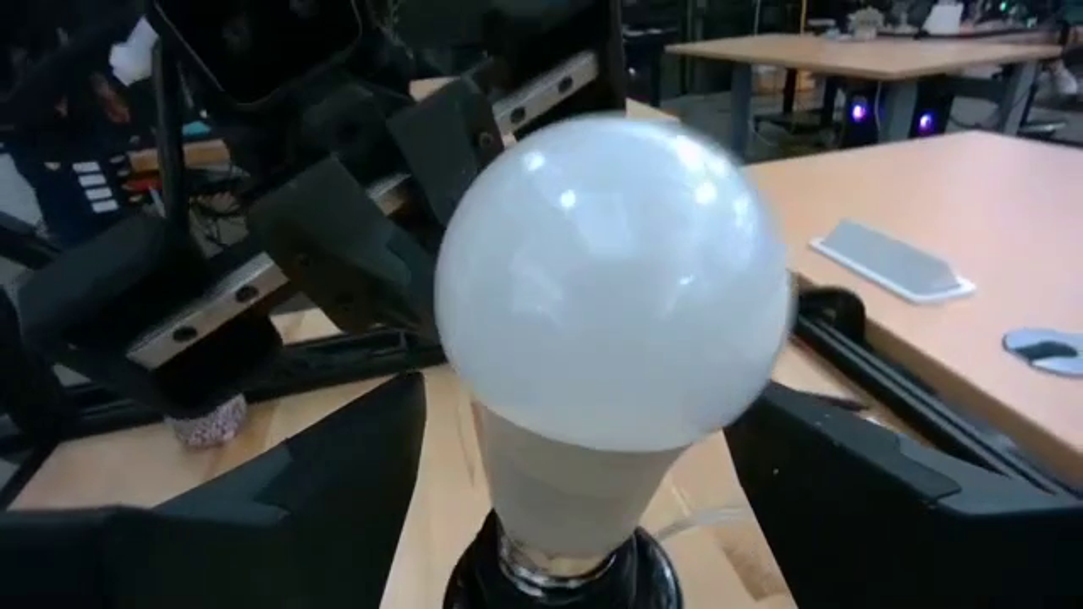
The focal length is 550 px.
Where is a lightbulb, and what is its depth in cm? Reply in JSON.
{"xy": [613, 322], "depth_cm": 6.8}
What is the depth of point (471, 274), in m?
0.074
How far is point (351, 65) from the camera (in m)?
0.158
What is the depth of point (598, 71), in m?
0.192
